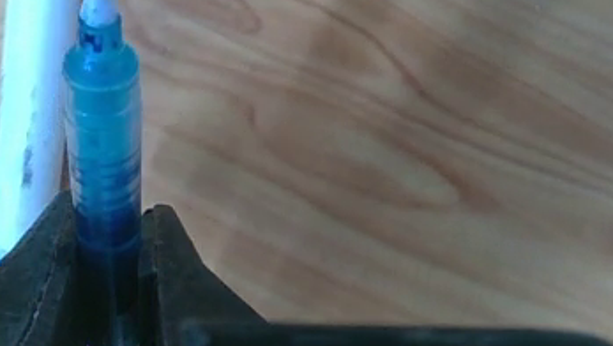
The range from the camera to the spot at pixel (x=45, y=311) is 0.085 m.
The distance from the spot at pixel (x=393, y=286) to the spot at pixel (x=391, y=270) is 0.004 m.
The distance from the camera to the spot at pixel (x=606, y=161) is 0.151 m.
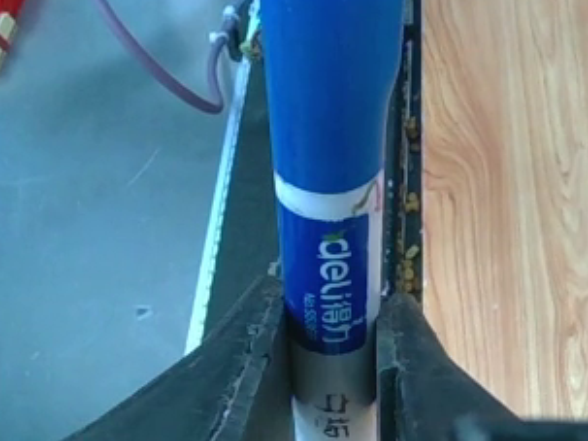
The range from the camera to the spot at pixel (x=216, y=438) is 0.083 m.
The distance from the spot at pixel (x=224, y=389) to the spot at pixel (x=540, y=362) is 0.302 m.
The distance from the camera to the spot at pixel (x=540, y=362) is 0.370 m.
